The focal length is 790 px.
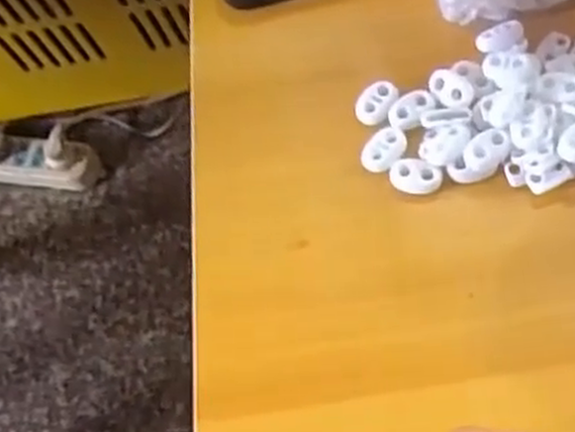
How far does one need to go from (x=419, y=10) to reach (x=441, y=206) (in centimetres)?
10.1

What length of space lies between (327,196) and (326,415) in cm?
9.4

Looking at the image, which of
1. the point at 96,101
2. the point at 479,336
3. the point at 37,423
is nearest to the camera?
the point at 479,336

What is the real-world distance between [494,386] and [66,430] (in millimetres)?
712

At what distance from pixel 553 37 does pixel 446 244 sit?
0.11 meters

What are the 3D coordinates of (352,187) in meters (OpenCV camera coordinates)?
(0.029, -0.012, 0.346)

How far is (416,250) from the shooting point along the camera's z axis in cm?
32.9

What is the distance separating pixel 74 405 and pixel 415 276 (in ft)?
2.27

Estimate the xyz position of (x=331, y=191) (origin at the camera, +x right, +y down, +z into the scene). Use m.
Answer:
(0.019, -0.011, 0.347)

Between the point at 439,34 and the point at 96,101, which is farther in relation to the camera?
the point at 96,101

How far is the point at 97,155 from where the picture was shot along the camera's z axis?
1.03 meters

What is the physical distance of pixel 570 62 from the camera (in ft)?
1.12

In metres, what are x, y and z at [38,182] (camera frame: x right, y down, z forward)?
(-0.296, -0.039, 1.040)

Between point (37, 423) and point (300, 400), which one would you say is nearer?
point (300, 400)

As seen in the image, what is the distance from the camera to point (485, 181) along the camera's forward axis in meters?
0.33

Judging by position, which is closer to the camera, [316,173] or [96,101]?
[316,173]

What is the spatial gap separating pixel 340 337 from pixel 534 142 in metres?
0.12

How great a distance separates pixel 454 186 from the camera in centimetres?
33.4

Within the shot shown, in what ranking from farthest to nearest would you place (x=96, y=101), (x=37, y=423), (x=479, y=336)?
(x=96, y=101)
(x=37, y=423)
(x=479, y=336)

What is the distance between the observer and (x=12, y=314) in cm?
98.9

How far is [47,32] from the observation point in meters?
0.95

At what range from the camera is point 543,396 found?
0.29 metres

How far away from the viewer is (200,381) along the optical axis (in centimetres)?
32.3
